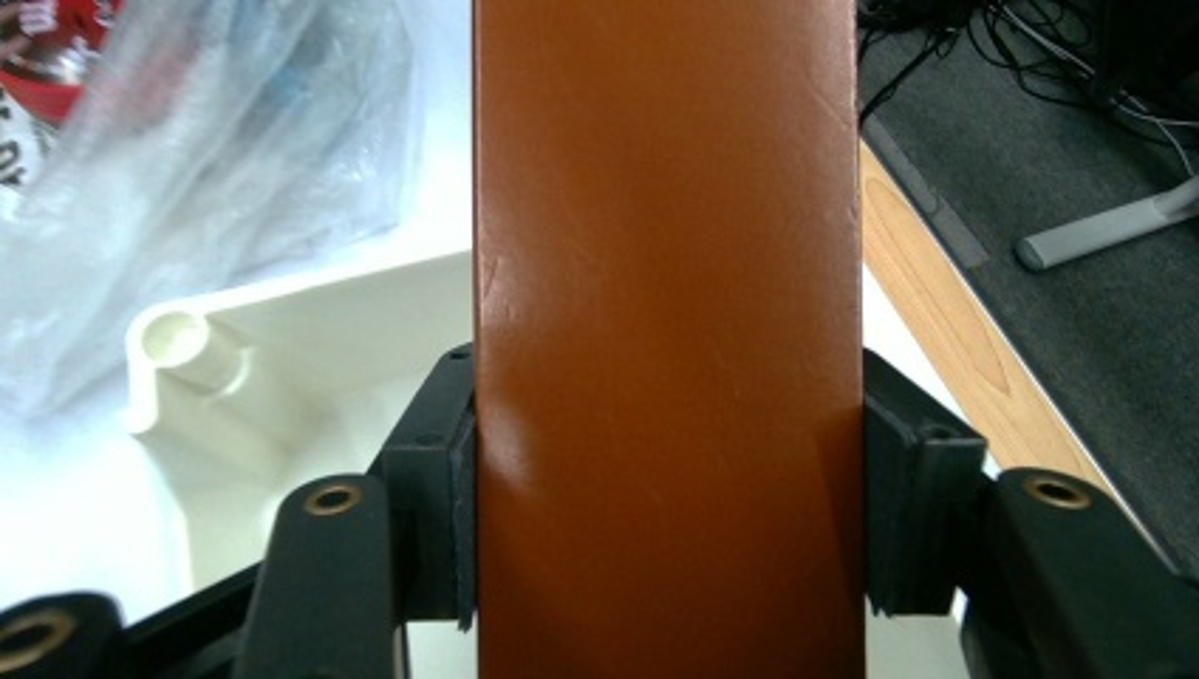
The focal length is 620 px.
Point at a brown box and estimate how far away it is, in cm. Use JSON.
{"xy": [665, 340], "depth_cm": 7.6}
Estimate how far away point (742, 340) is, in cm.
7.6
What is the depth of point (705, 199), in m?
0.076
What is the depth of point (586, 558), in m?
0.076
